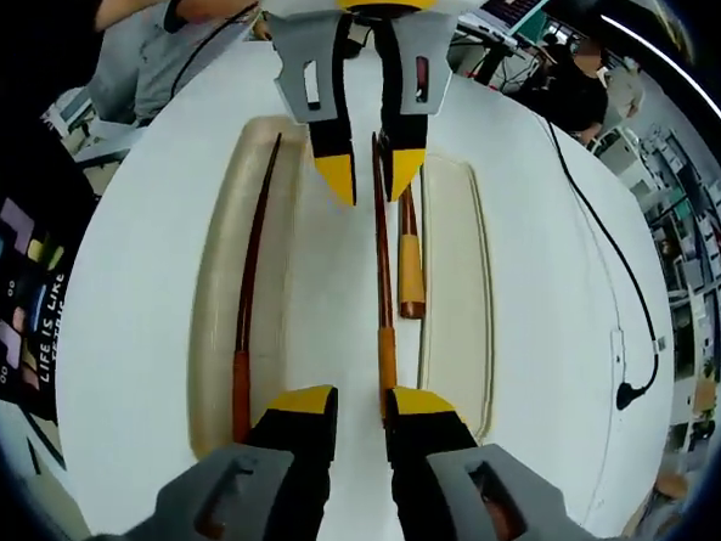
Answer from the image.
From the camera's point of view, is the thin brown chopstick at column 383, row 272 more than 26 centimeters away?
no
Need depth of the spot at pixel column 448, row 276 from the camera. Give it in centimetres.
approx. 17 centimeters
Distance between the spot at pixel column 530, row 112 and the thin brown chopstick at column 383, row 272 please
Give it in centimetres.
approx. 48 centimeters
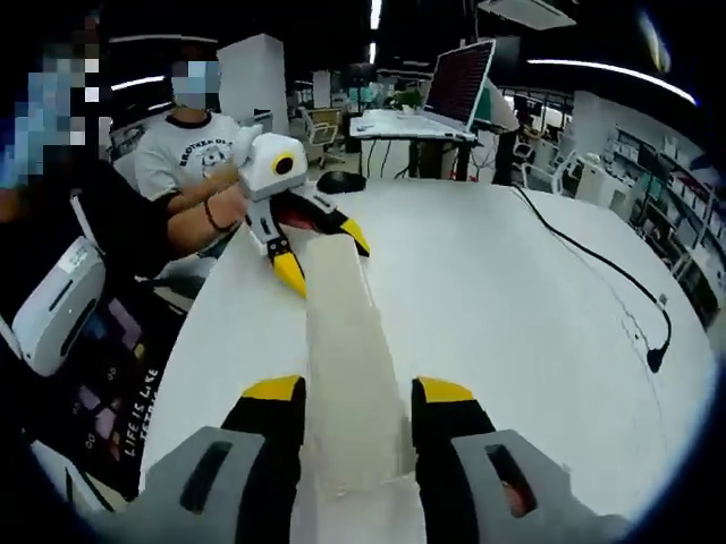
From the camera's point of view, is the laptop at column 459, row 86 more than 99 centimeters away?
no
Need depth of the seated person at column 192, row 130 from the camera. Give it in centimetres.
approx. 41 centimeters
Distance between the spot at pixel column 514, row 214 and the spot at pixel column 342, row 222 please
Give it in centimetres.
approx. 33 centimeters
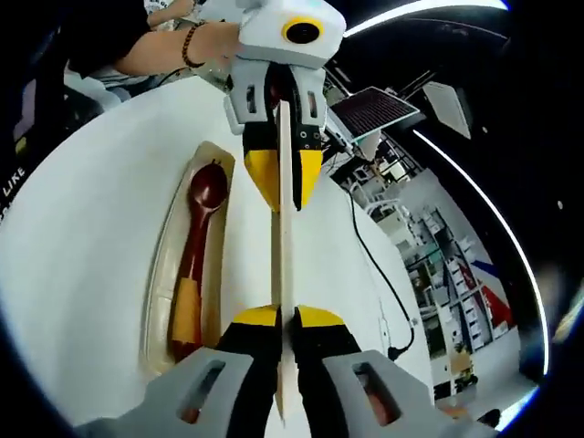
From the camera's point of view, is the cream lid at column 284, row 237 more than 4.4 centimeters away?
yes
Need depth of the spot at pixel column 166, row 118 from the camera. Give it in centimetres.
approx. 20 centimeters
Distance between the cream lid at column 284, row 237 and the spot at pixel column 261, row 211 please
Give it in centimetres.
approx. 15 centimeters
